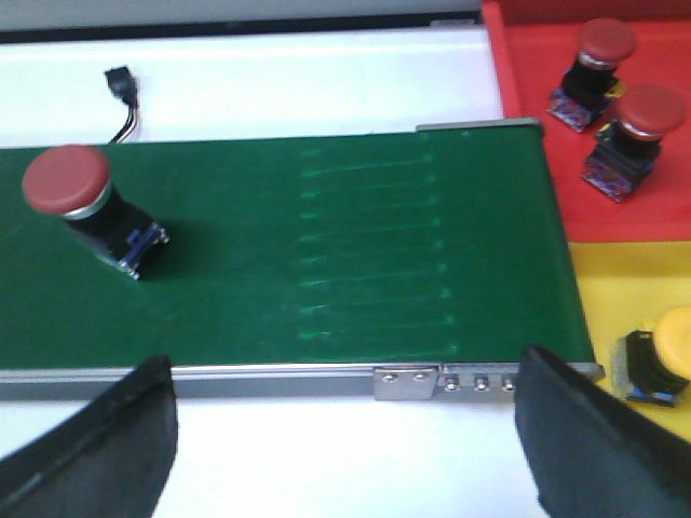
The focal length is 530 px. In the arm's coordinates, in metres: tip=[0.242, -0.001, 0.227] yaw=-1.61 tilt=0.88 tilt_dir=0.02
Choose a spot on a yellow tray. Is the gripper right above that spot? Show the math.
Yellow tray: at (629, 281)
Where the gripper would land: (385, 491)
Gap right in the picture ~ 0.165 m
Gap up in the picture ~ 0.121 m
Picture right, in the arm's axes = (cos(yaw), sin(yaw)) = (cos(-1.61), sin(-1.61)) = (-0.039, -0.999)
Picture up, in the arm's axes = (-sin(yaw), cos(yaw)) = (0.999, -0.039)
Move = gap right * picture right + gap up * picture up = 0.165 * (-0.039, -0.999) + 0.121 * (0.999, -0.039) = (0.114, -0.170) m
New position = tip + move = (0.242, -0.001) + (0.114, -0.170) = (0.356, -0.171) m
Distance to move = sqrt(0.114**2 + (-0.170)**2) = 0.205 m
Lined up (within 0.02 m)? 0.205 >= 0.02, so no
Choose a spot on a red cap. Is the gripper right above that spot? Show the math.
Red cap: at (66, 178)
Where the gripper would land: (385, 491)
Gap right in the picture ~ -0.130 m
Gap up in the picture ~ 0.115 m
Picture right, in the arm's axes = (cos(yaw), sin(yaw)) = (cos(-1.61), sin(-1.61)) = (-0.039, -0.999)
Picture up, in the arm's axes = (-sin(yaw), cos(yaw)) = (0.999, -0.039)
Move = gap right * picture right + gap up * picture up = -0.130 * (-0.039, -0.999) + 0.115 * (0.999, -0.039) = (0.120, 0.125) m
New position = tip + move = (0.242, -0.001) + (0.120, 0.125) = (0.362, 0.124) m
Distance to move = sqrt(0.120**2 + 0.125**2) = 0.173 m
Lined up (within 0.02 m)? 0.173 >= 0.02, so no
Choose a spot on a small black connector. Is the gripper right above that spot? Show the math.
Small black connector: at (121, 81)
Where the gripper would land: (385, 491)
Gap right in the picture ~ -0.200 m
Gap up in the picture ~ 0.313 m
Picture right, in the arm's axes = (cos(yaw), sin(yaw)) = (cos(-1.61), sin(-1.61)) = (-0.039, -0.999)
Picture up, in the arm's axes = (-sin(yaw), cos(yaw)) = (0.999, -0.039)
Move = gap right * picture right + gap up * picture up = -0.200 * (-0.039, -0.999) + 0.313 * (0.999, -0.039) = (0.320, 0.188) m
New position = tip + move = (0.242, -0.001) + (0.320, 0.188) = (0.562, 0.187) m
Distance to move = sqrt(0.320**2 + 0.188**2) = 0.371 m
Lined up (within 0.02 m)? 0.371 >= 0.02, so no
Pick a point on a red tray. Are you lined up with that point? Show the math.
Red tray: at (533, 32)
Where the gripper would land: (385, 491)
Gap right in the picture ~ 0.147 m
Gap up in the picture ~ 0.353 m
Picture right, in the arm's axes = (cos(yaw), sin(yaw)) = (cos(-1.61), sin(-1.61)) = (-0.039, -0.999)
Picture up, in the arm's axes = (-sin(yaw), cos(yaw)) = (0.999, -0.039)
Move = gap right * picture right + gap up * picture up = 0.147 * (-0.039, -0.999) + 0.353 * (0.999, -0.039) = (0.347, -0.161) m
New position = tip + move = (0.242, -0.001) + (0.347, -0.161) = (0.589, -0.162) m
Distance to move = sqrt(0.347**2 + (-0.161)**2) = 0.383 m
Lined up (within 0.02 m)? 0.383 >= 0.02, so no
